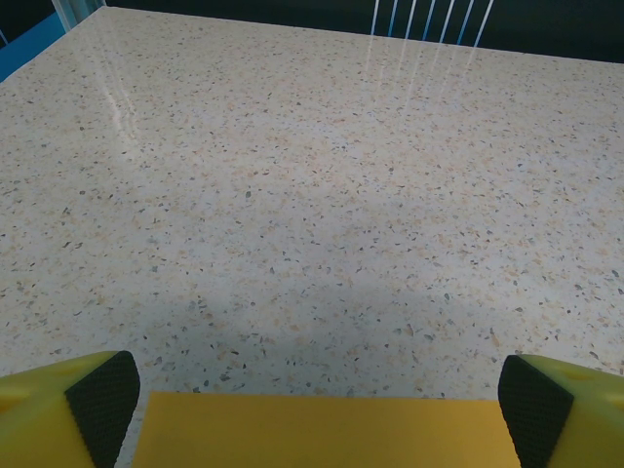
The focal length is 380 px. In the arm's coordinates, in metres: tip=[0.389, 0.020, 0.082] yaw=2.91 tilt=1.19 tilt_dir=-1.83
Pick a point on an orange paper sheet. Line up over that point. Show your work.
Orange paper sheet: pixel (191, 429)
Going straight down, the gripper lands at: (304, 442)
Gap right in the picture: about -0.045 m
Gap up in the picture: about 0.003 m
Picture right, in the arm's axes = (cos(yaw), sin(yaw)) = (cos(2.91), sin(2.91)) = (-0.973, 0.230)
Picture up, in the arm's axes = (-sin(yaw), cos(yaw)) = (-0.230, -0.973)
Move = gap right * picture right + gap up * picture up = -0.045 * (-0.973, 0.230) + 0.003 * (-0.230, -0.973) = (0.043, -0.013) m
Goal = tip + move = (0.389, 0.020) + (0.043, -0.013) = (0.432, 0.007) m
Distance to move = sqrt(0.043^2 + (-0.013)^2) = 0.045 m
Lined up before the move (within 0.02 m)? 0.045 >= 0.02, so no
